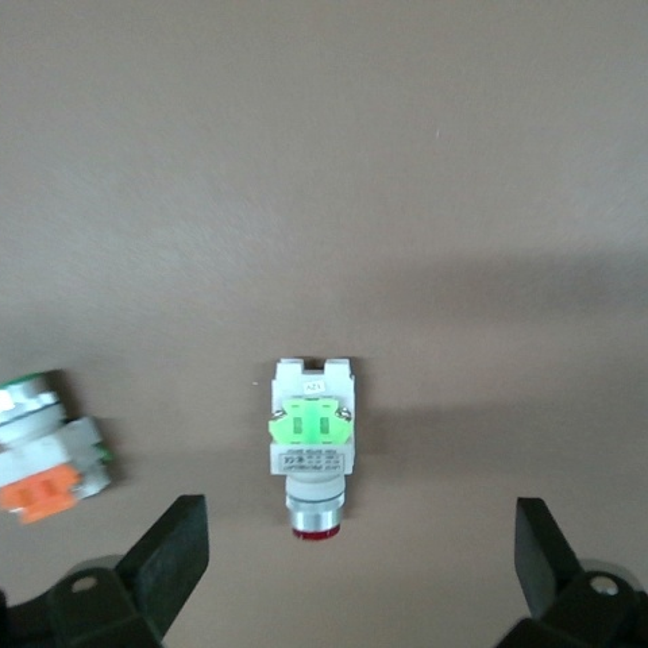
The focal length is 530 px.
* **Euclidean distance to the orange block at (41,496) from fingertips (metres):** 0.16
